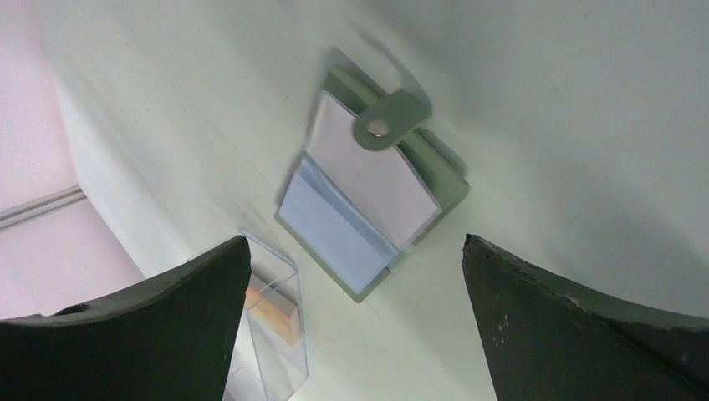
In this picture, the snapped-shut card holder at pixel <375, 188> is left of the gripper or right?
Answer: Right
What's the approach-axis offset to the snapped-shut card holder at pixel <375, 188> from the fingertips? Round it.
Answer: About 3 in
